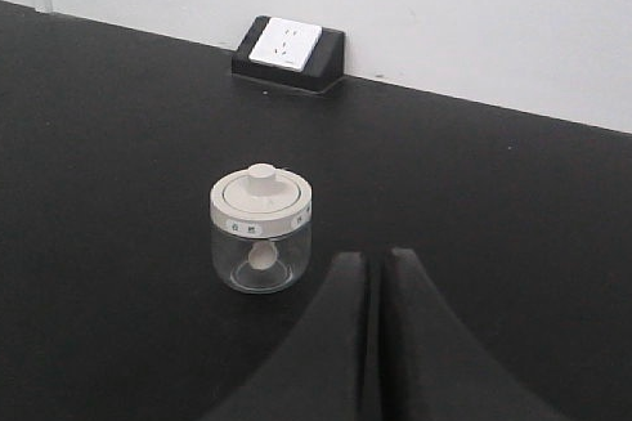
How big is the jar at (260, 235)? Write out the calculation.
Physical span: about 10.4 cm
Endpoints: (260, 164), (260, 292)
Span in pixels = 292 - 164 = 128 px
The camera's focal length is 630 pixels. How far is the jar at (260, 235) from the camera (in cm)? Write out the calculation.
Distance = focal length * physical span / span in pixels = 630 * 10.4 / 128 = 51.2 cm
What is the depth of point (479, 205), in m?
0.669
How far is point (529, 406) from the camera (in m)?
0.076
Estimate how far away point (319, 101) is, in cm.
87.6
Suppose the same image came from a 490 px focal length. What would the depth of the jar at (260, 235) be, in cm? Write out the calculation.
Distance = focal length * physical span / span in pixels = 490 * 10.4 / 128 = 39.8 cm
